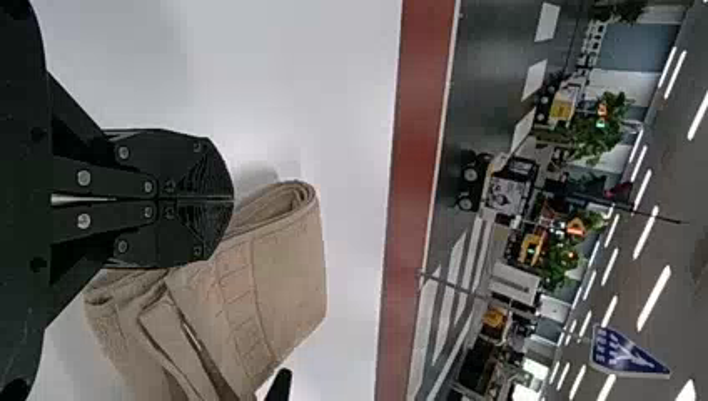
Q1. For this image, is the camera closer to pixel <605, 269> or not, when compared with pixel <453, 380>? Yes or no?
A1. No

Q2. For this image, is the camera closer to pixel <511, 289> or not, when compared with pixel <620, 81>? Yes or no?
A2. Yes

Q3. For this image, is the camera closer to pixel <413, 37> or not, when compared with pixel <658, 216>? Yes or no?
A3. Yes

